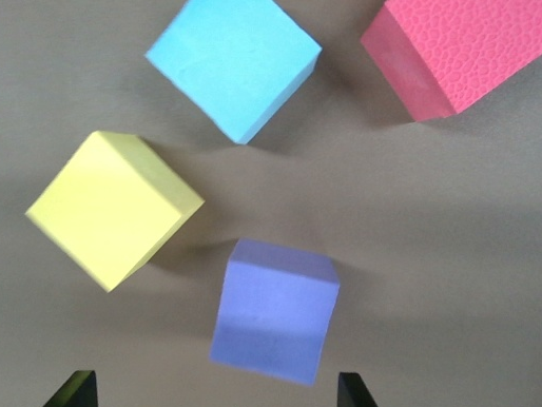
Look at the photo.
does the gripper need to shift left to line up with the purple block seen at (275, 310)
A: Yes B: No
B
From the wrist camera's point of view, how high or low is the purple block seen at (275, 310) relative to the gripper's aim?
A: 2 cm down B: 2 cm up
B
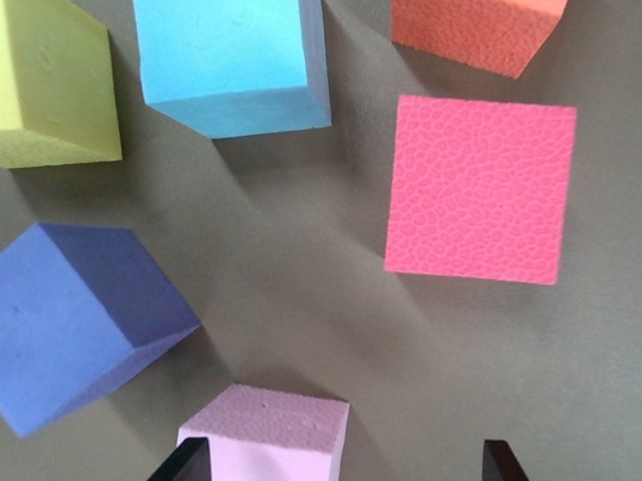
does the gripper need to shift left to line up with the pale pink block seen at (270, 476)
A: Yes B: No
A
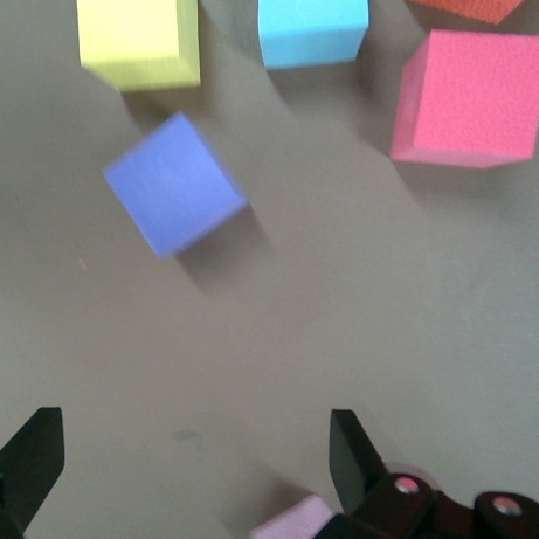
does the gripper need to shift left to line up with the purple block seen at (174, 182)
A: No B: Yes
B
